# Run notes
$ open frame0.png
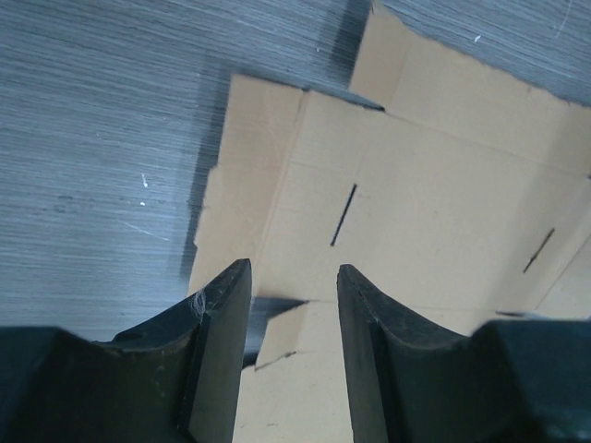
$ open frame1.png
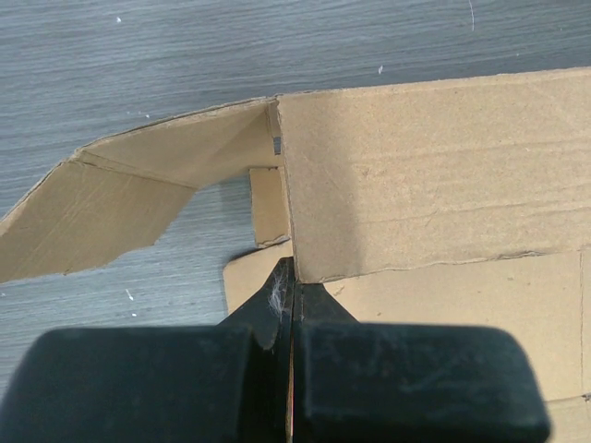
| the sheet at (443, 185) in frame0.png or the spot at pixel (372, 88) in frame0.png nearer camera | spot at pixel (372, 88) in frame0.png |
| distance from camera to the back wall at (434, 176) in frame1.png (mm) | 112 |
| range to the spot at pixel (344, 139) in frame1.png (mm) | 110 |
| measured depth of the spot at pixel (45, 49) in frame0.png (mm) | 201 |
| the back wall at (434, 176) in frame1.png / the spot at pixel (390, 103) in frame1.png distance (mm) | 26 |
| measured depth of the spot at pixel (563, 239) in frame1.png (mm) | 113 |
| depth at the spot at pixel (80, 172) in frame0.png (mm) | 234 |
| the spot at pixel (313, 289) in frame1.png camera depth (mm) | 108 |
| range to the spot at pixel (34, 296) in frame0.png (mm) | 262 |
